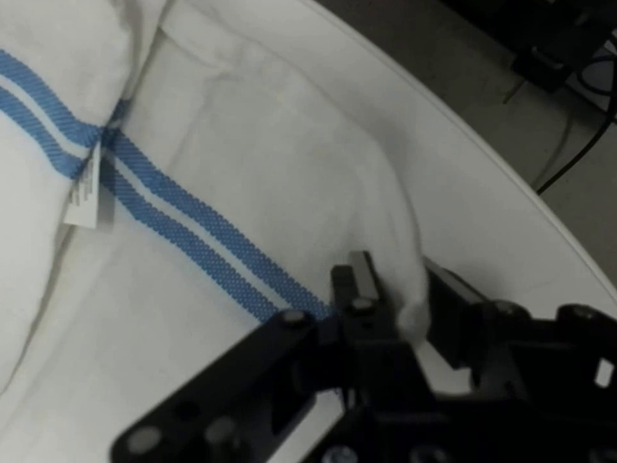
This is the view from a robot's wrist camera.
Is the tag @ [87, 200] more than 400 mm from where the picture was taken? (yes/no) no
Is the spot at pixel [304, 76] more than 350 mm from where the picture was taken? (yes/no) no
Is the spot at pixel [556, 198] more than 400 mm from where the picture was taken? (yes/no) yes
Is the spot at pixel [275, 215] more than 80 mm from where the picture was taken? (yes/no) yes
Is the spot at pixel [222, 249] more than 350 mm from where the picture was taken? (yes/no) no
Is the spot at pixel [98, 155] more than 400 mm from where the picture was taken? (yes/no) no
